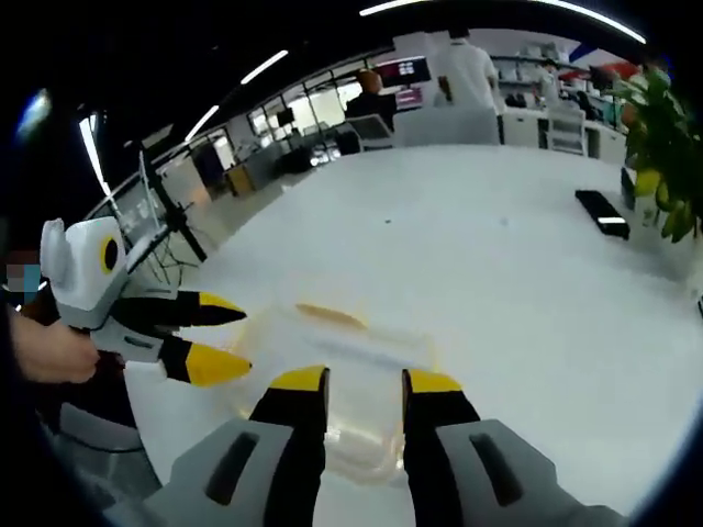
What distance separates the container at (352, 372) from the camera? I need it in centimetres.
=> 21.6 cm
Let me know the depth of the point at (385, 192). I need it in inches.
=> 20.8 in
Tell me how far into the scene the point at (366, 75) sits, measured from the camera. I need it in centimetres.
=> 160.5 cm
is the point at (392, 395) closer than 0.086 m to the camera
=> no
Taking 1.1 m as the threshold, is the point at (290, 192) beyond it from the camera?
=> no
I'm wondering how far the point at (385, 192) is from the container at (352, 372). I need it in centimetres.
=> 42.6 cm
